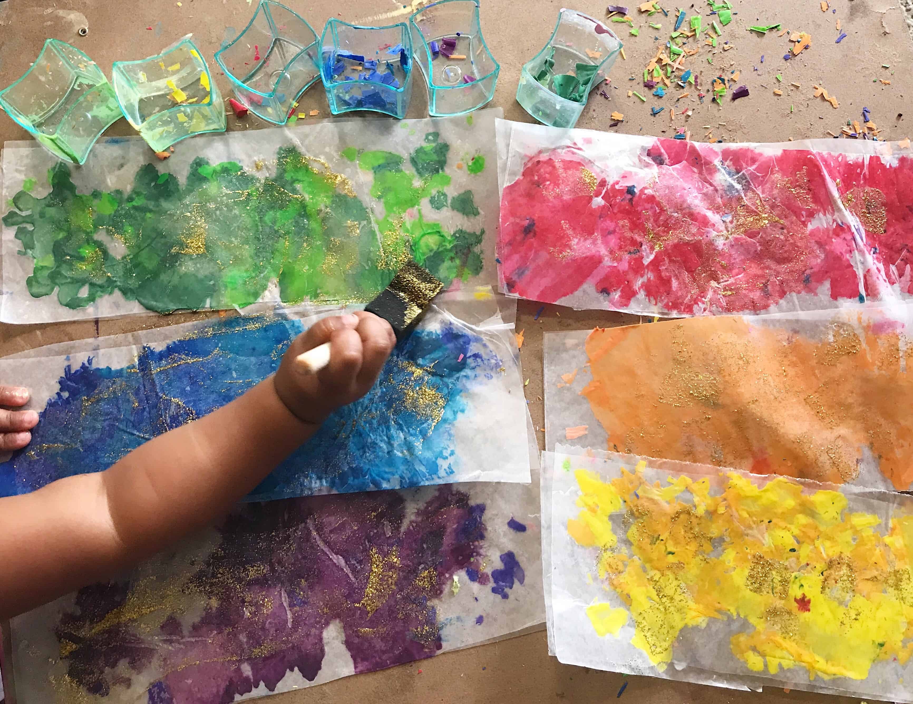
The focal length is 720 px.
From the lens, the foam paint brush is about 351 mm away.
The distance from the camera to the spot at pixel (145, 331) comes out to 361 mm.
Taking depth into account, the spot at pixel (145, 331) and the spot at pixel (345, 433) are 113 mm apart.
